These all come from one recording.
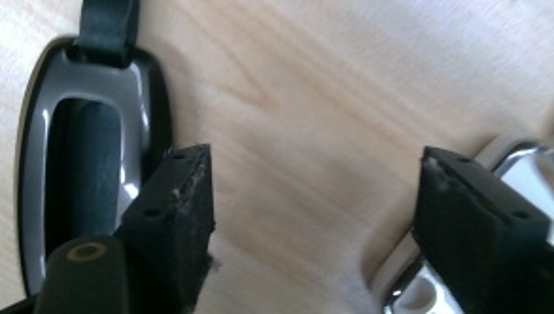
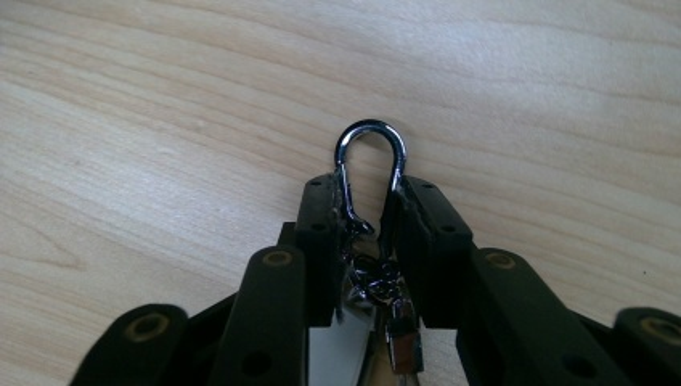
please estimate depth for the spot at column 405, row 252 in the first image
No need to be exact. 122 millimeters
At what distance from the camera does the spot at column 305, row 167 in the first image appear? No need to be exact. 122 millimeters
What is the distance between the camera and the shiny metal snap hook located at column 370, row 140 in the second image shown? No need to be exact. 107 millimeters
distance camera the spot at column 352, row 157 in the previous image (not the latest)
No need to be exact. 122 millimeters
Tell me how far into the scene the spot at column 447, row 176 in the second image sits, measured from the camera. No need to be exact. 108 millimeters
